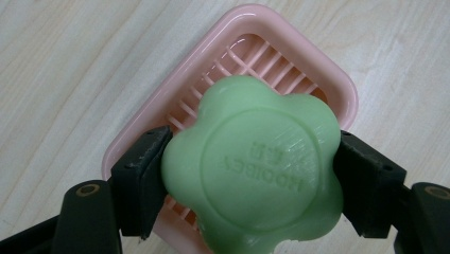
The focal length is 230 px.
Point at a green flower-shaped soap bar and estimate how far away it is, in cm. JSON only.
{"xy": [255, 167], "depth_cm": 7.3}
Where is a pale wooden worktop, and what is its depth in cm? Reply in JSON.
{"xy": [64, 68], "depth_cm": 14.4}
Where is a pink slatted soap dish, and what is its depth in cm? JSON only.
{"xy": [249, 36], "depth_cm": 13.8}
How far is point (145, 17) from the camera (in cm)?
14.7
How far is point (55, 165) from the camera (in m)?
0.143
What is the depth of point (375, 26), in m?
0.152
